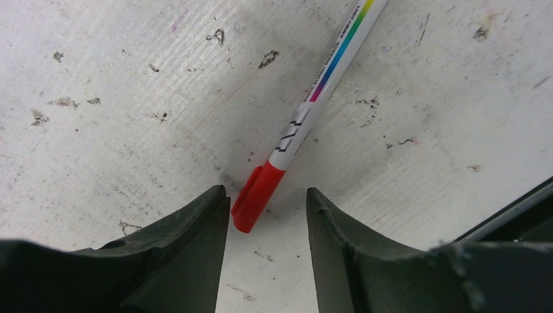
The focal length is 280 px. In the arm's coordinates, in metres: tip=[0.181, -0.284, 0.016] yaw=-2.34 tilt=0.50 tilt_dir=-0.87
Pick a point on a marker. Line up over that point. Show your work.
Marker: at (267, 174)
Where the gripper would land: (265, 192)
Gap right in the image ~ 0.001 m
Gap up in the image ~ 0.012 m
Image right, in the arm's axes = (cos(yaw), sin(yaw)) = (cos(-2.34), sin(-2.34)) = (-0.696, -0.718)
Image up, in the arm's axes = (-sin(yaw), cos(yaw)) = (0.718, -0.696)
Move = gap right * image right + gap up * image up = 0.001 * (-0.696, -0.718) + 0.012 * (0.718, -0.696) = (0.008, -0.009) m
Goal = tip + move = (0.181, -0.284) + (0.008, -0.009) = (0.189, -0.293) m
Length of the move = sqrt(0.008**2 + (-0.009)**2) = 0.012 m
Lined up before the move (within 0.02 m)? 0.012 < 0.02, so yes
